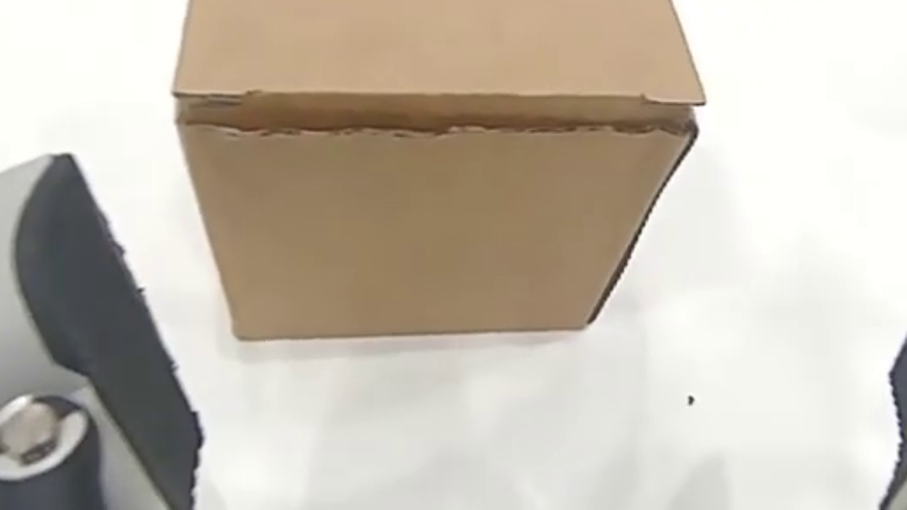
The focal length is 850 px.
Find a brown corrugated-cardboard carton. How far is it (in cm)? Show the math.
Location: (440, 92)
Endpoints: (179, 64), (699, 102)
Size in the image = √((699 - 179)² + (102 - 64)²) = 521 px
Real size ≈ 8.0 cm
Distance from the camera = focal length · real size / size in the image = 850 · 8.0 / 521 = 13.1 cm
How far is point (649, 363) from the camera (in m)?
0.202
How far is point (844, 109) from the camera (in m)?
0.258
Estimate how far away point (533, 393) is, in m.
0.194
